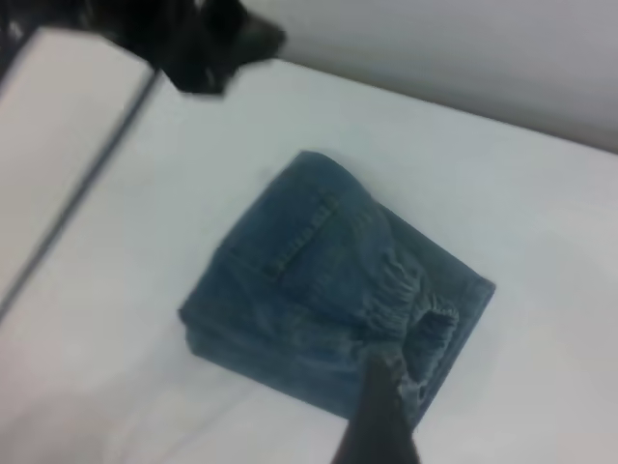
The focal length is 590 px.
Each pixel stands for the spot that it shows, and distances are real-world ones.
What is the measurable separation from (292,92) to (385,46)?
0.132m

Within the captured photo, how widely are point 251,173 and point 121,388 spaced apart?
28.5 centimetres

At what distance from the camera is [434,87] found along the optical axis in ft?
2.556

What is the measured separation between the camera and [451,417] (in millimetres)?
562

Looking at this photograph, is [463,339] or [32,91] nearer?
[463,339]

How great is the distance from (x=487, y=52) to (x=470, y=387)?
0.376 meters

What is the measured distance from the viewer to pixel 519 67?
67.7cm

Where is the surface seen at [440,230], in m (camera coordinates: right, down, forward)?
(0.148, -0.007, 0.636)

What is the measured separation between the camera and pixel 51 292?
70.8 cm

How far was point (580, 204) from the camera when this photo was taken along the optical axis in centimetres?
61.7

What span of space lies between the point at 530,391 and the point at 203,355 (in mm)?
330

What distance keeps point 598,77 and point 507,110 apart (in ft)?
0.425

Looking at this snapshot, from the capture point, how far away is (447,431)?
0.558 meters

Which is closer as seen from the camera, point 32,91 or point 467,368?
point 467,368

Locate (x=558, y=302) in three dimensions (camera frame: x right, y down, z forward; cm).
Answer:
(25.1, 6.4, 58.4)

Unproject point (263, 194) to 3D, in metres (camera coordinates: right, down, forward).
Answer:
(-0.046, -0.048, 0.664)

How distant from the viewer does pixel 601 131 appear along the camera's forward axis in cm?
71.4

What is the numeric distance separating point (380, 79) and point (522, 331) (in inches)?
15.89

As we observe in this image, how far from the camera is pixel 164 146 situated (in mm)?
755

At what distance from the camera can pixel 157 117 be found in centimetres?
77.5

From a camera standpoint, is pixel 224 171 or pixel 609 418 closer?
pixel 609 418
